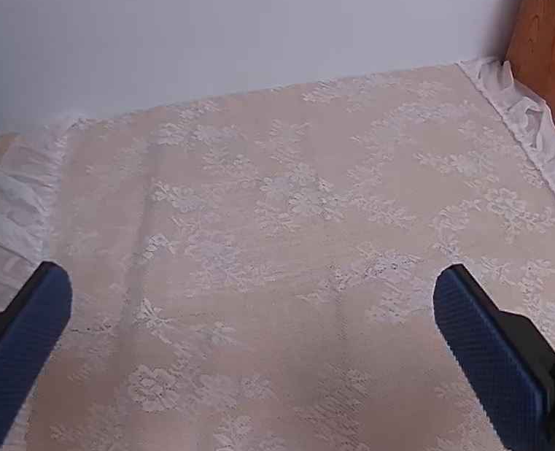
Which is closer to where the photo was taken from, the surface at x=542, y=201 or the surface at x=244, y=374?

surface at x=244, y=374

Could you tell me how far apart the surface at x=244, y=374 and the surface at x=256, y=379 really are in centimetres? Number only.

1.1

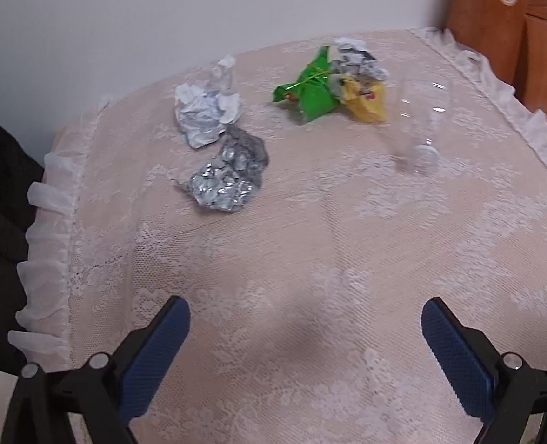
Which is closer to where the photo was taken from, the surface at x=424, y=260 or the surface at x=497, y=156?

surface at x=424, y=260

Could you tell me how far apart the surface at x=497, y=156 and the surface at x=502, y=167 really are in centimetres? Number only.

1.6

